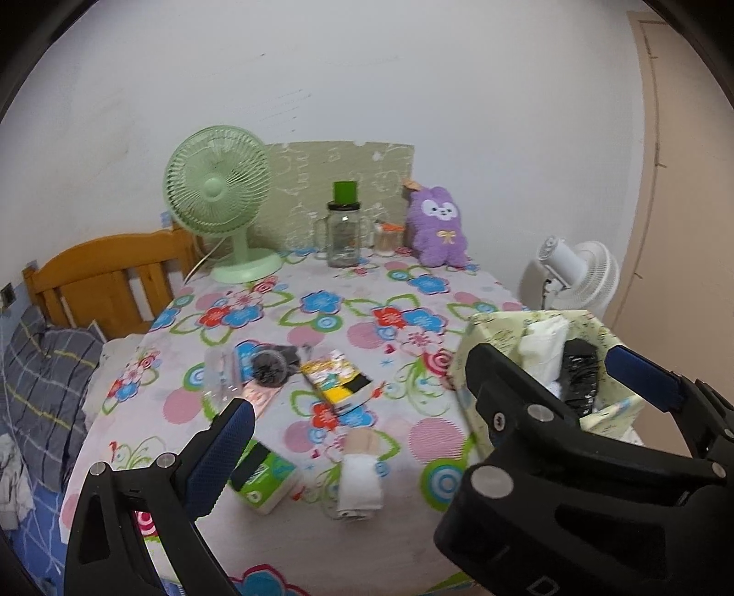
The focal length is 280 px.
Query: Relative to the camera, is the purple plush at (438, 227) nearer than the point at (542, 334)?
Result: no
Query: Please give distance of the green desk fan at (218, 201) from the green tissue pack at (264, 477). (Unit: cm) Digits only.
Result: 44.0
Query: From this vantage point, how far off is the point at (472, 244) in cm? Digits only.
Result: 79.4
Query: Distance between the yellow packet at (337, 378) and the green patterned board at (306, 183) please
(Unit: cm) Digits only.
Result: 53.9
